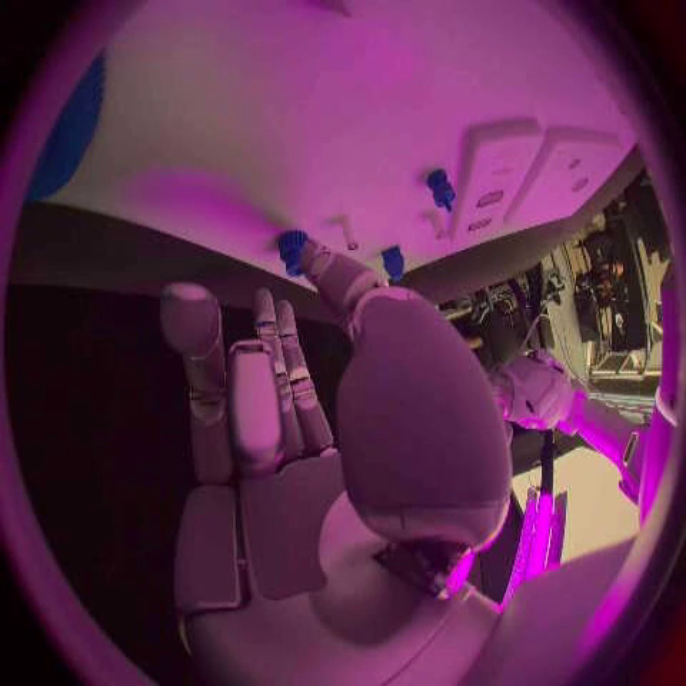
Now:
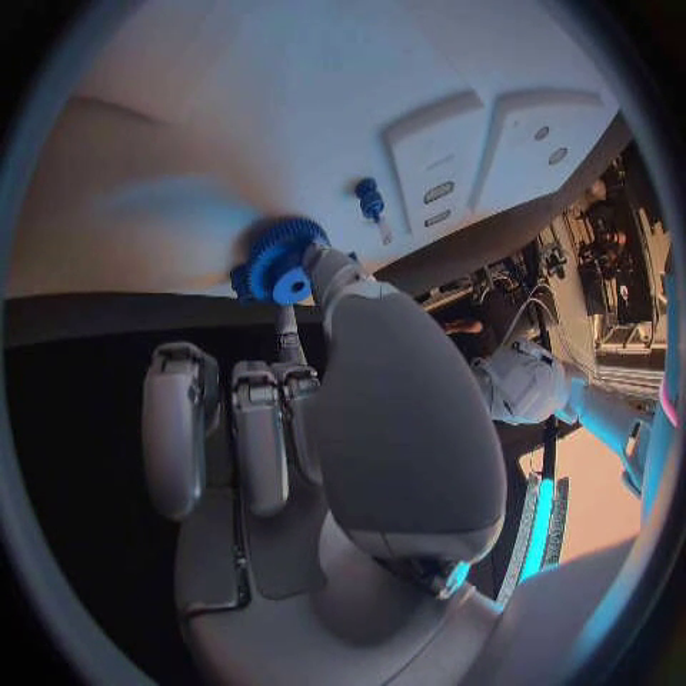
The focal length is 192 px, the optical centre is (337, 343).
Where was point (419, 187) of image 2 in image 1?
[478, 190]
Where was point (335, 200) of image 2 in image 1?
[408, 186]
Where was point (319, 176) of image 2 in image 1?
[410, 152]
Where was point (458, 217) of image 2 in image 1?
[493, 227]
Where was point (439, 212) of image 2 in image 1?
[482, 218]
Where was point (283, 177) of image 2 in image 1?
[382, 140]
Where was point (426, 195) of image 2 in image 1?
[481, 199]
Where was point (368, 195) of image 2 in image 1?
[439, 185]
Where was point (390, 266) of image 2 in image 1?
[421, 269]
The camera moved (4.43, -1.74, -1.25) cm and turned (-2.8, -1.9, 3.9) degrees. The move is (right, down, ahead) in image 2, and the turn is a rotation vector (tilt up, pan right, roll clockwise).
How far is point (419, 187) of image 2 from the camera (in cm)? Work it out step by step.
In image 1: (478, 190)
Lens distortion: too large to triangulate
Estimated depth ≈ 10.3 cm
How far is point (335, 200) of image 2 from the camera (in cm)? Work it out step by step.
In image 1: (408, 186)
Lens distortion: too large to triangulate
Estimated depth ≈ 10.6 cm
